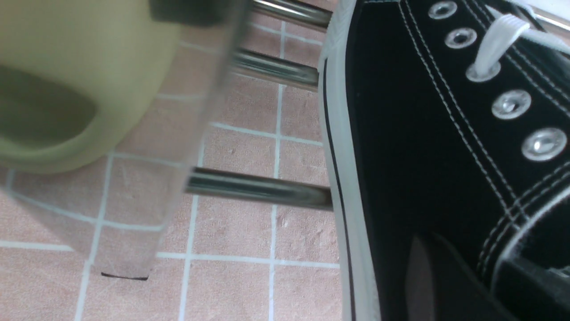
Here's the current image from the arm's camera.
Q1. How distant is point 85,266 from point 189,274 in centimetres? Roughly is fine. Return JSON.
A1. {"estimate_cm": 5}

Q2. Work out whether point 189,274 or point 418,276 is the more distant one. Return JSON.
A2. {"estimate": "point 189,274"}

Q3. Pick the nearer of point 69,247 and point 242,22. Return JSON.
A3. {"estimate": "point 69,247"}

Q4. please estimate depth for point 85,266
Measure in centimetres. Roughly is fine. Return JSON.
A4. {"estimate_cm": 20}

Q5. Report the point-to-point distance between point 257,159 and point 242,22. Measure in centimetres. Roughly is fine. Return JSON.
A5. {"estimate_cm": 9}

